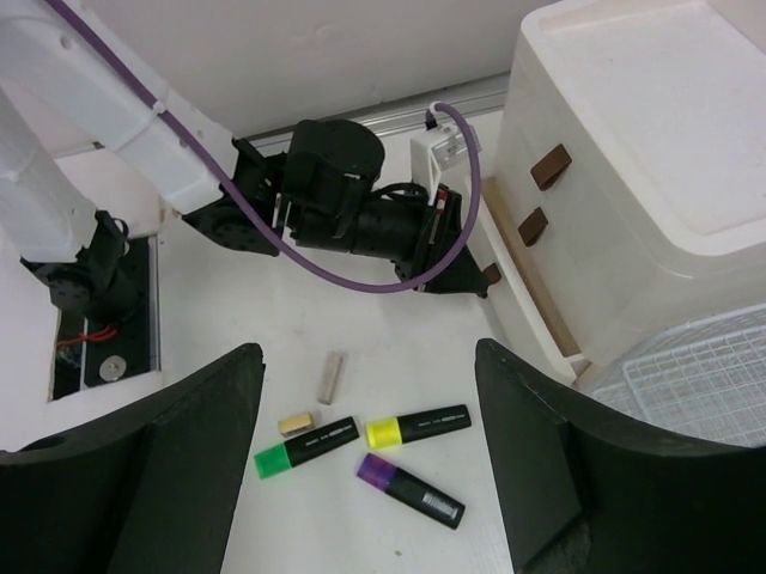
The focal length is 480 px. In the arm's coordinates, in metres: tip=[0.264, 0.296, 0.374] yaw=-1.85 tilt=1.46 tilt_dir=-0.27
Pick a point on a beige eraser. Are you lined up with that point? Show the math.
Beige eraser: at (299, 423)
Going straight down, the gripper lands at: (388, 517)
Error right in the image ~ -0.088 m
Error up in the image ~ 0.084 m
Image right, in the arm's axes = (cos(yaw), sin(yaw)) = (cos(-1.85), sin(-1.85)) = (-0.276, -0.961)
Image up, in the arm's axes = (-sin(yaw), cos(yaw)) = (0.961, -0.276)
Move = error right * image right + error up * image up = -0.088 * (-0.276, -0.961) + 0.084 * (0.961, -0.276) = (0.105, 0.061) m
New position = tip + move = (0.264, 0.296) + (0.105, 0.061) = (0.369, 0.357) m
Length of the move = sqrt(0.105**2 + 0.061**2) = 0.121 m
Lined up (within 0.02 m)? 0.121 >= 0.02, so no
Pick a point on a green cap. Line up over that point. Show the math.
Green cap: at (272, 460)
Going straight down, the gripper lands at: (388, 517)
Error right in the image ~ -0.113 m
Error up in the image ~ 0.050 m
Image right, in the arm's axes = (cos(yaw), sin(yaw)) = (cos(-1.85), sin(-1.85)) = (-0.276, -0.961)
Image up, in the arm's axes = (-sin(yaw), cos(yaw)) = (0.961, -0.276)
Move = error right * image right + error up * image up = -0.113 * (-0.276, -0.961) + 0.050 * (0.961, -0.276) = (0.079, 0.095) m
New position = tip + move = (0.264, 0.296) + (0.079, 0.095) = (0.343, 0.391) m
Length of the move = sqrt(0.079**2 + 0.095**2) = 0.124 m
Lined up already (within 0.02 m)? 0.124 >= 0.02, so no
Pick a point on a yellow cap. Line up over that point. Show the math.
Yellow cap: at (384, 433)
Going straight down, the gripper lands at: (388, 517)
Error right in the image ~ -0.003 m
Error up in the image ~ 0.075 m
Image right, in the arm's axes = (cos(yaw), sin(yaw)) = (cos(-1.85), sin(-1.85)) = (-0.276, -0.961)
Image up, in the arm's axes = (-sin(yaw), cos(yaw)) = (0.961, -0.276)
Move = error right * image right + error up * image up = -0.003 * (-0.276, -0.961) + 0.075 * (0.961, -0.276) = (0.073, -0.018) m
New position = tip + move = (0.264, 0.296) + (0.073, -0.018) = (0.337, 0.278) m
Length of the move = sqrt(0.073**2 + (-0.018)**2) = 0.075 m
Lined up already (within 0.02 m)? 0.075 >= 0.02, so no
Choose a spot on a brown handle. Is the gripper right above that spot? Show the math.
Brown handle: at (552, 166)
Going straight down, the gripper lands at: (388, 517)
Error right in the image ~ 0.135 m
Error up in the image ~ 0.220 m
Image right, in the arm's axes = (cos(yaw), sin(yaw)) = (cos(-1.85), sin(-1.85)) = (-0.276, -0.961)
Image up, in the arm's axes = (-sin(yaw), cos(yaw)) = (0.961, -0.276)
Move = error right * image right + error up * image up = 0.135 * (-0.276, -0.961) + 0.220 * (0.961, -0.276) = (0.174, -0.190) m
New position = tip + move = (0.264, 0.296) + (0.174, -0.190) = (0.438, 0.106) m
Length of the move = sqrt(0.174**2 + (-0.190)**2) = 0.258 m
Lined up (within 0.02 m)? 0.258 >= 0.02, so no
